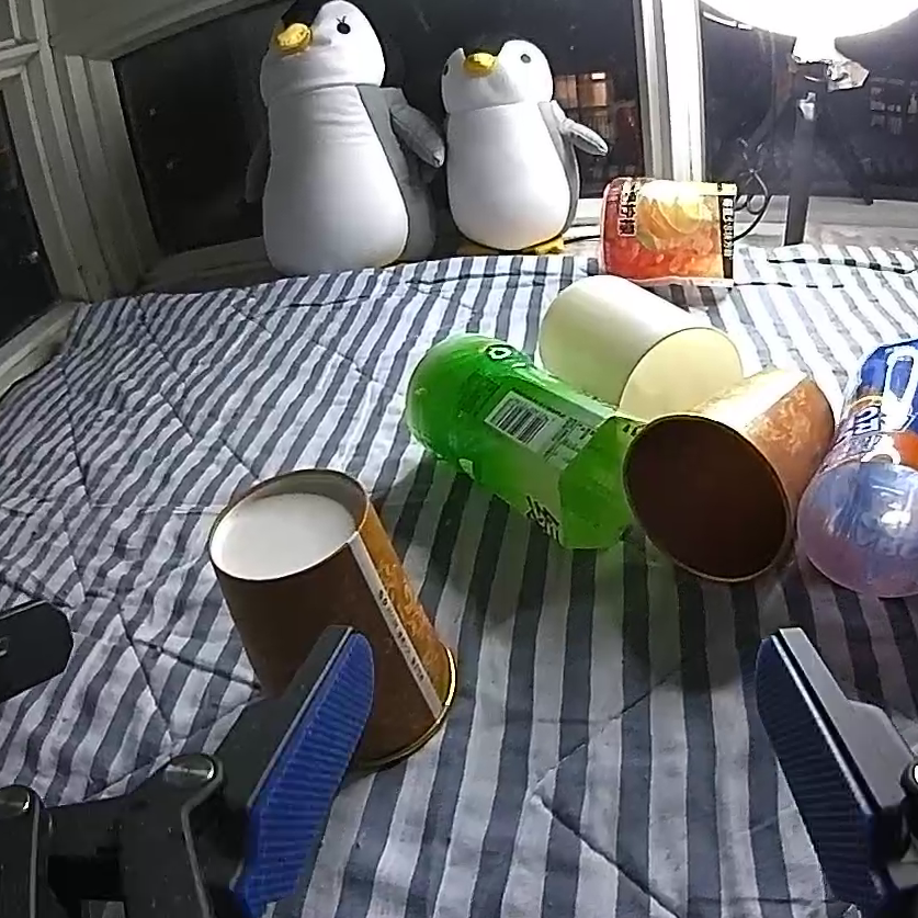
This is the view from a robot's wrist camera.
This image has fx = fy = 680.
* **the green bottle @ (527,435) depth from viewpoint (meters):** 0.275
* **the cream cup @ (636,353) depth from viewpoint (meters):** 0.300
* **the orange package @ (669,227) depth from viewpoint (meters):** 0.462
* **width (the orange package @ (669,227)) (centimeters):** 9.7
